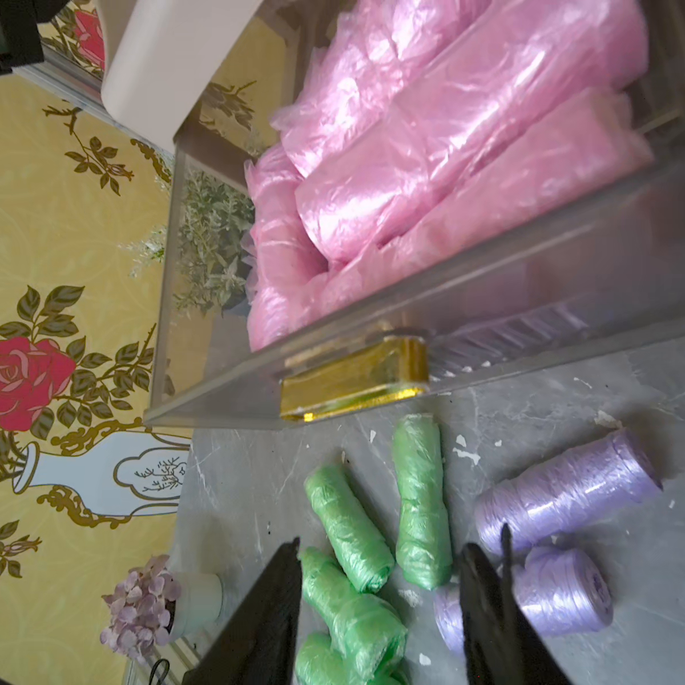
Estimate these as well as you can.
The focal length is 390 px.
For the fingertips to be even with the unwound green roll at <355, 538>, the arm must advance 146 millimetres.
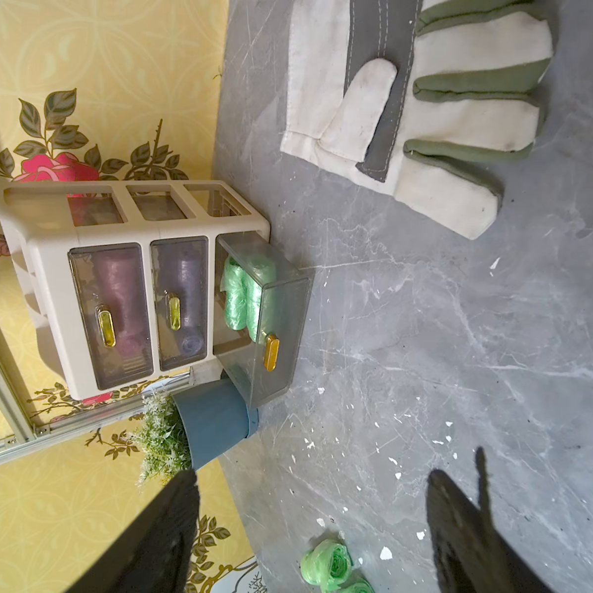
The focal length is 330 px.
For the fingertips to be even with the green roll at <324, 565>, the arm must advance 180 millimetres.
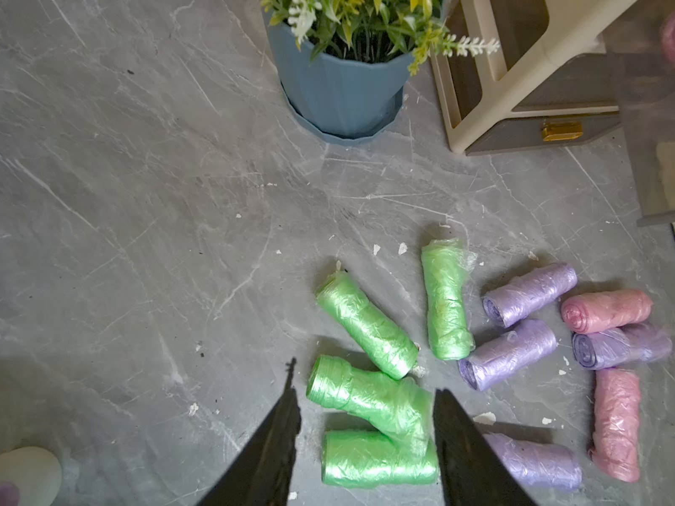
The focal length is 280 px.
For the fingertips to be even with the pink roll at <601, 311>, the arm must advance 183 millimetres.
